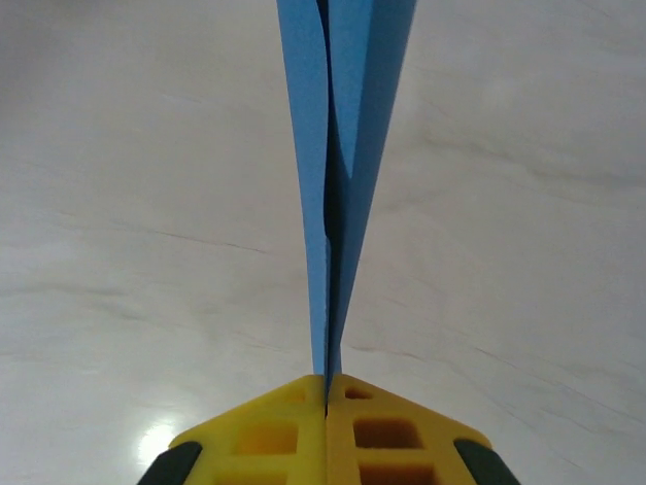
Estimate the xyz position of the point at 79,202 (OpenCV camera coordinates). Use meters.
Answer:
(-0.143, -0.024, 0.235)

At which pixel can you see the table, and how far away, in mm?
(117, 203), 234 mm

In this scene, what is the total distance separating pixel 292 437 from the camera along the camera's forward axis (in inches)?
2.82

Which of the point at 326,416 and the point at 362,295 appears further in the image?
the point at 362,295

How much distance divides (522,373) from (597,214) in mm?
100

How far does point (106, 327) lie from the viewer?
23.2 cm

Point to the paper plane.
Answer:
(305, 151)

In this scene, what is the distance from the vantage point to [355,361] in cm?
22.9

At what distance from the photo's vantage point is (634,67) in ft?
0.765

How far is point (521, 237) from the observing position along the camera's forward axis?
23.0 cm

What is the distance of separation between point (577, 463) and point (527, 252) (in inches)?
4.78

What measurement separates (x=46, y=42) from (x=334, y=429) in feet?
0.928

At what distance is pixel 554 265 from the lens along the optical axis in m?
0.230

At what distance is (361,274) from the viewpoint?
23.1 cm

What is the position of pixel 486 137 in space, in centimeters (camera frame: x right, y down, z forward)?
(9.4, -6.0, 23.3)

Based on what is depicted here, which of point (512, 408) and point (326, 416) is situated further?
point (512, 408)

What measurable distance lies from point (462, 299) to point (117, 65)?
24.3 centimetres

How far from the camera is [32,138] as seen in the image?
23.6cm
